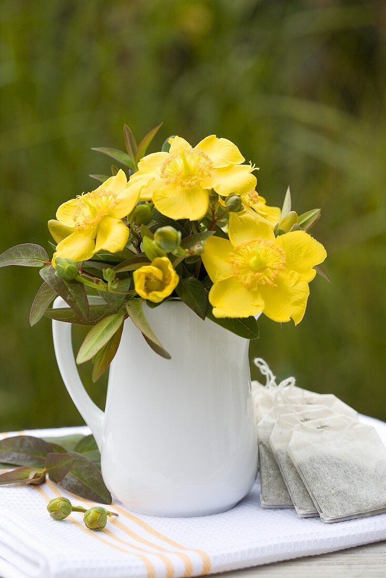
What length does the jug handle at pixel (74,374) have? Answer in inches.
3.2 inches
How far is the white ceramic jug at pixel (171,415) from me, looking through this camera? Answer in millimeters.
464 millimeters
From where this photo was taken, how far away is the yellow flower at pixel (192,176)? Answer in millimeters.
442 millimeters
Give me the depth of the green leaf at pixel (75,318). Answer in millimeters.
459 millimeters
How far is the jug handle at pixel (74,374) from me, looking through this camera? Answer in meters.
0.511 meters
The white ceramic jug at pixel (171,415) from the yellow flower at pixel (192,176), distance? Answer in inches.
4.5 inches
